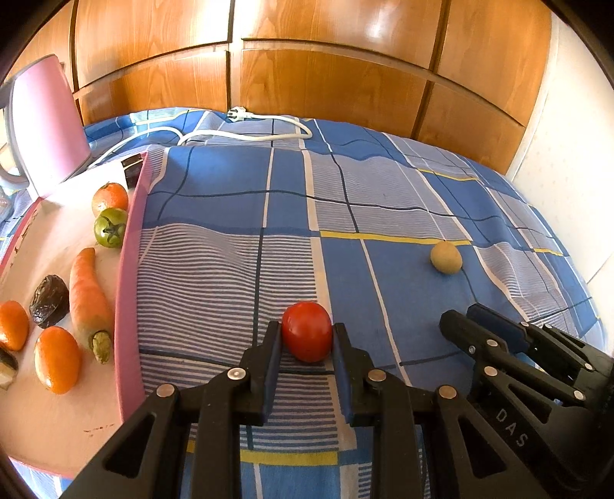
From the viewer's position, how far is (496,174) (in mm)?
401

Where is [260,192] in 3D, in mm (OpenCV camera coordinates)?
(-41, -69, 209)

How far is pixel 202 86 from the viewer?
12.09 inches

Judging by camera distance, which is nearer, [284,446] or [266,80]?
[284,446]

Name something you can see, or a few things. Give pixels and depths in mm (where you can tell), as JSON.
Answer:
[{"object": "blue checked bedspread", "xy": [383, 200], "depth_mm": 229}, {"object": "carrot", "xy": [87, 291]}, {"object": "red tomato", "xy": [307, 336], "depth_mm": 107}, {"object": "white cable", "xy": [256, 137]}, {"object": "pink kettle", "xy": [46, 123]}, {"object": "pink-rimmed tray", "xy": [128, 268], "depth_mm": 116}]

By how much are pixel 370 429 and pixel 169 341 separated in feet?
0.38

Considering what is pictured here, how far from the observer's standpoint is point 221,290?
139 mm

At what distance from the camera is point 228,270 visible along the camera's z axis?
0.15m

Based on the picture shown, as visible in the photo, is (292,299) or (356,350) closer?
(356,350)

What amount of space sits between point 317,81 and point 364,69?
93mm

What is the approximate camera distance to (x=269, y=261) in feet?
0.52

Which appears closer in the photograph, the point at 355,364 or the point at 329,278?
the point at 355,364

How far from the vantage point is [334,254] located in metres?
0.17

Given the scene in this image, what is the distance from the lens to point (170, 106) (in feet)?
1.05

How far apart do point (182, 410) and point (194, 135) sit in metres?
0.28

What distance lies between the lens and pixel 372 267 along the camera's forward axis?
0.17 metres

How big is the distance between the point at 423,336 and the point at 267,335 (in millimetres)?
96

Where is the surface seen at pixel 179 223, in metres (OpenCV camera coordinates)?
(-0.103, -0.036, 0.173)
